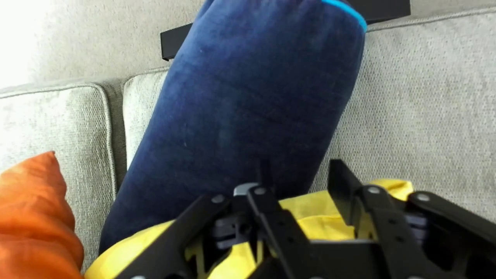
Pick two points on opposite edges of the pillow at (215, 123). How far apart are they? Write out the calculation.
Real size ≈ 16.5 cm
Edge pixels: (158, 99), (319, 167)
Apparent size = √((319 - 158)² + (167 - 99)²) = 175 px
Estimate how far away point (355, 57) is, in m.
0.236
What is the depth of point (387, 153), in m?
0.328
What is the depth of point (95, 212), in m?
0.466
